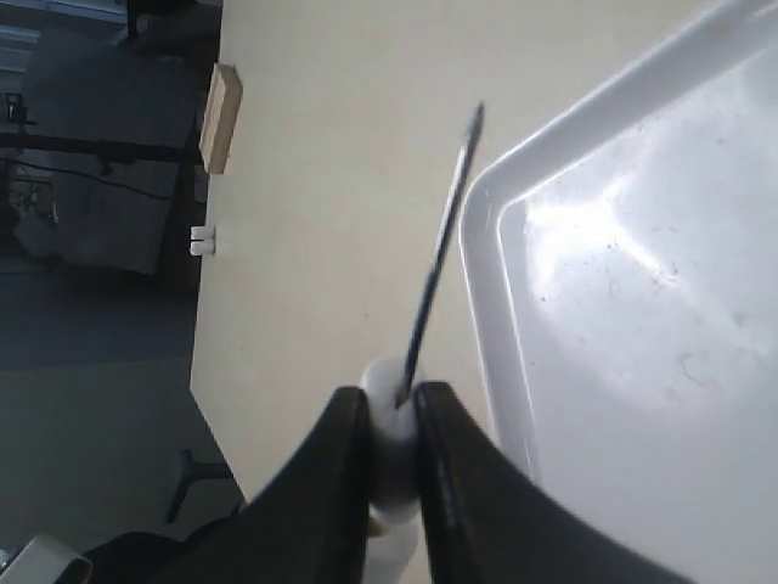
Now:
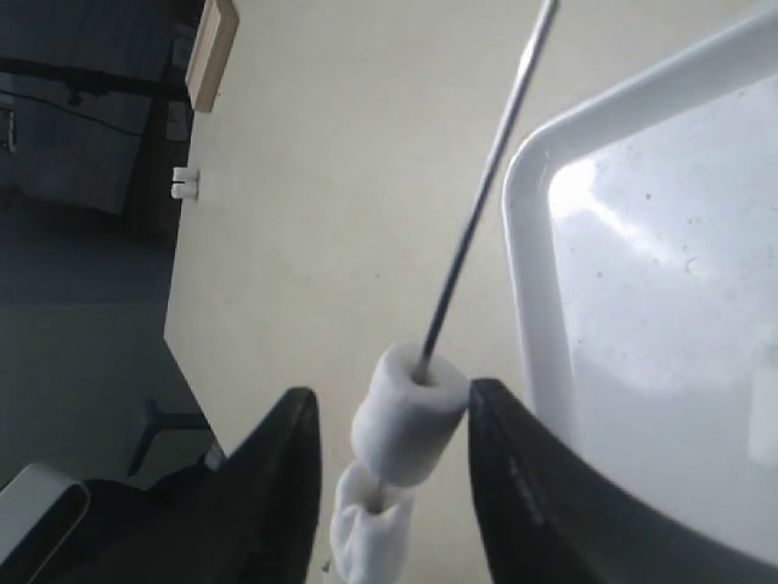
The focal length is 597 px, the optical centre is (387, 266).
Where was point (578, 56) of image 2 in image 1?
[513, 104]
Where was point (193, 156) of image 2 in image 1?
[210, 215]
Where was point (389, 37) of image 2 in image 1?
[364, 96]
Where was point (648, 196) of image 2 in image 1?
[576, 226]
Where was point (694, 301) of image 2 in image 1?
[618, 318]
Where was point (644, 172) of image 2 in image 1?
[571, 203]
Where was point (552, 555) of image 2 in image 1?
on the gripper
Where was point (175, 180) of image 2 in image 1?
[193, 239]
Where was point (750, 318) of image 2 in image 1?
[663, 330]
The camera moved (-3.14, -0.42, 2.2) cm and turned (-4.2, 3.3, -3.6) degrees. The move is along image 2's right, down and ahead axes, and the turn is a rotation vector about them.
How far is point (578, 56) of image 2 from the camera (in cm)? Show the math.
Same point in image 1: (513, 104)
Lens distortion: small
Corrected for the turn = (513, 104) rotated by (4.2, -3.3, 3.6) degrees = (491, 65)
Disparity in x = 491 − 578 = -87 px
Pixels from centre = 491 − 387 = 104 px
Depth = (focal length × move right − pixels from centre × move ahead) / disparity = (597 × (-3.14) − 104 × 2.2) / (-87) = (-1874.58 − 228.8) / (-87) = -2103.38 / (-87) = 24.2 cm
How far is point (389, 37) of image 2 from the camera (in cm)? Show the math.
Same point in image 1: (364, 96)
Lens distortion: small
Corrected for the turn = (364, 96) rotated by (4.2, -3.3, 3.6) degrees = (341, 45)
Disparity in x = 341 − 389 = -48 px
Pixels from centre = 341 − 387 = -46 px
Depth = (focal length × move right − pixels from centre × move ahead) / disparity = (597 × (-3.14) − (-46) × 2.2) / (-48) = (-1874.58 − (-101.2)) / (-48) = -1773.38 / (-48) = 36.9 cm
